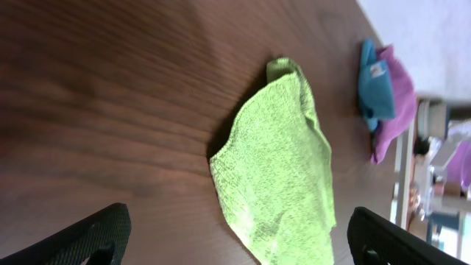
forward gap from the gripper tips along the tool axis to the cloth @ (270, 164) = 5.9 in.
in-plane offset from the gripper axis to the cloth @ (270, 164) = 1.5 in to the right, 3.0 in down.
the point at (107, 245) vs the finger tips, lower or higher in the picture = Lower.
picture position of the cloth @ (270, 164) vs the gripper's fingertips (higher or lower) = Higher.
